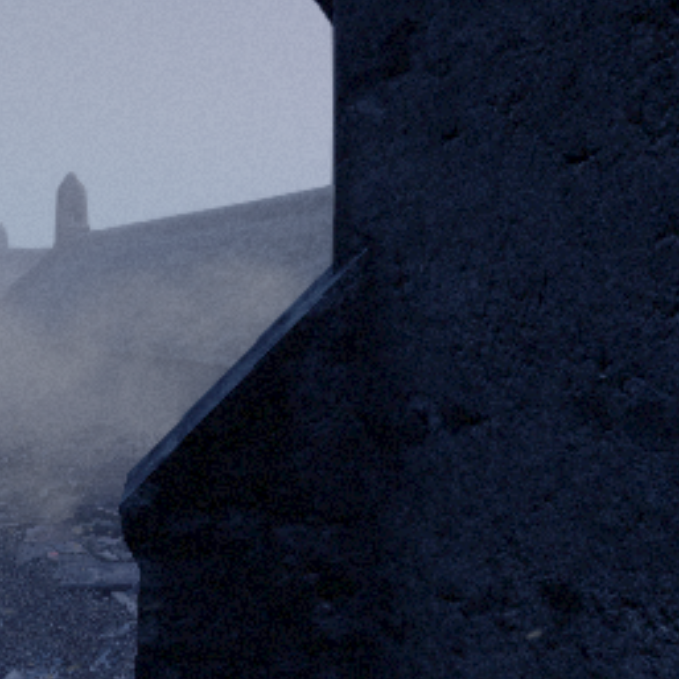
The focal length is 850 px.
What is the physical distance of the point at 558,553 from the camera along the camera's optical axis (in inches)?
118

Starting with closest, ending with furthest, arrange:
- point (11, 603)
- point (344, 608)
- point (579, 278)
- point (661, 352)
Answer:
point (661, 352), point (579, 278), point (344, 608), point (11, 603)

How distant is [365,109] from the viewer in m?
3.69

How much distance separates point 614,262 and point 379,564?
1664 millimetres

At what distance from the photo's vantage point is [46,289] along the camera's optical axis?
152 ft

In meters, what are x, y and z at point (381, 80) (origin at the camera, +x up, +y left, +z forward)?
(1.08, -0.15, 3.61)

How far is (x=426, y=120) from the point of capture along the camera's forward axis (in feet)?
11.2

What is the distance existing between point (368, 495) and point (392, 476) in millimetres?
151

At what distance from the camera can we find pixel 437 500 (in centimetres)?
344

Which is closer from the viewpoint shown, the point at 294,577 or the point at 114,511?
the point at 294,577

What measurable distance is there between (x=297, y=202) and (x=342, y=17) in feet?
97.7

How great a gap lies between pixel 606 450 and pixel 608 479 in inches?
3.6

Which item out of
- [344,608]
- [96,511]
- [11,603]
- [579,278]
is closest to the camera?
[579,278]

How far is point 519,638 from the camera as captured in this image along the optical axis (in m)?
3.14

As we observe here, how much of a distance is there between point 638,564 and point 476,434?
72 cm

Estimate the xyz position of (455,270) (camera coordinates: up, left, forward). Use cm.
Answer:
(26, -41, 332)

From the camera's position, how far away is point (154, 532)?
3456 millimetres

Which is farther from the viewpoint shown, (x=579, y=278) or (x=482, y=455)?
(x=482, y=455)

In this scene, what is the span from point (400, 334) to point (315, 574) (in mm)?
1097

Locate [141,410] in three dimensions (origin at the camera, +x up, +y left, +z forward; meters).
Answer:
(-2.66, 7.53, 30.73)

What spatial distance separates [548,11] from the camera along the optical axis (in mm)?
2963

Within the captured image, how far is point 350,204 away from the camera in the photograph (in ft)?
12.5

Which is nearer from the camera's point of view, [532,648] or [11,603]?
[532,648]
